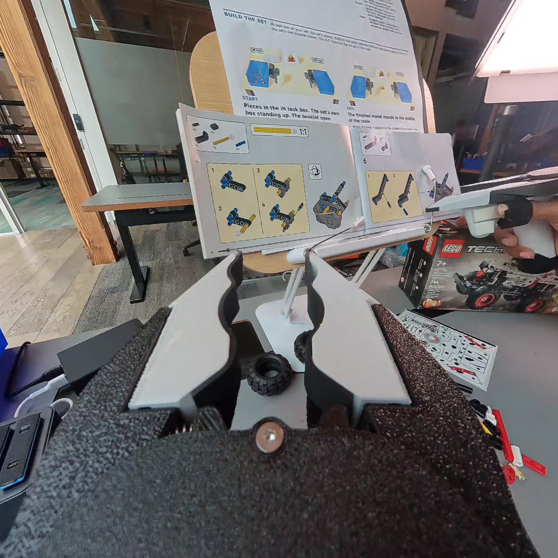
what is distance of point column 377, row 100 to the camera
(in m) Roughly is fine.
Answer:
0.3 m
Estimate the distance from the camera to point column 136, row 133. (in m) Roughly is fine.
Answer:
2.9 m
Does the camera see point column 182, row 462 from a shorter distance than point column 164, row 273? (yes/no)
Answer:
yes
Point column 172, row 142 — depth, in m? Roughly is fine.
Answer:
3.1 m
What distance separates point column 41, row 270 from the camera, in m? Roughly is fine.
Answer:
2.1 m
Find the depth of point column 46, row 283. (in m) Roughly is fine.
Answer:
1.9 m
